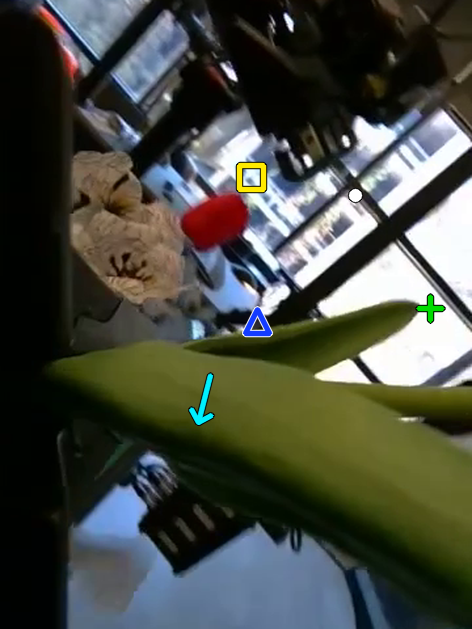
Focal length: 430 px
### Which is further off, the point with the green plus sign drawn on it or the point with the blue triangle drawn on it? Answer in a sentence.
For the point with the green plus sign drawn on it versus the point with the blue triangle drawn on it, the deeper object is the point with the green plus sign drawn on it.

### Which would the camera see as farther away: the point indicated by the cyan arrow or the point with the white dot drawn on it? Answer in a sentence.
When the point indicated by the cyan arrow and the point with the white dot drawn on it are compared by camera distance, the farther is the point with the white dot drawn on it.

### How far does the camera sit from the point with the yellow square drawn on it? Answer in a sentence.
The point with the yellow square drawn on it has a depth from the camera of 10.6 ft.

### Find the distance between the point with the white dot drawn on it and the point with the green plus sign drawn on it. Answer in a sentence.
The distance of the point with the white dot drawn on it from the point with the green plus sign drawn on it is about 3.5 ft.

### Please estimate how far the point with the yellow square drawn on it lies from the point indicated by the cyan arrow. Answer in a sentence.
distance from the point with the yellow square drawn on it to the point indicated by the cyan arrow is roughly 11.0 ft

